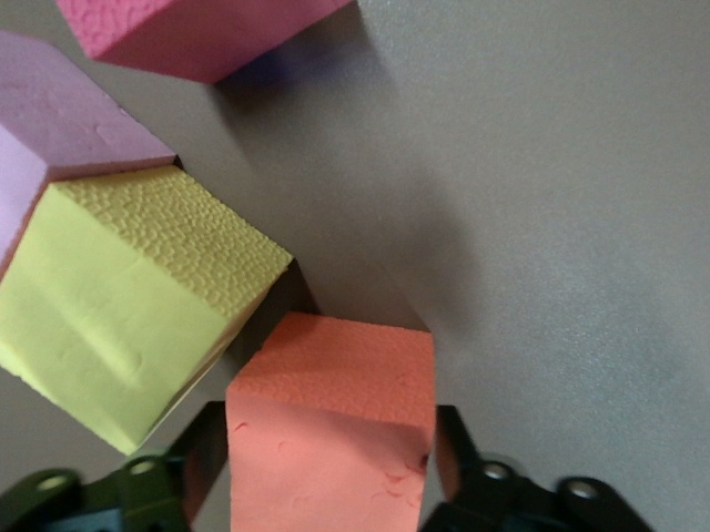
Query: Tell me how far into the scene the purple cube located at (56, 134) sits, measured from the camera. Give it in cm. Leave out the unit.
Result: 12.1
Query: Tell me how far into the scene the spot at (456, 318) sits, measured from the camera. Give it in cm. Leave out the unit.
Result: 16.9
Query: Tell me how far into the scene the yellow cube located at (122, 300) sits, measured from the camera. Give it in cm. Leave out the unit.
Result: 11.7
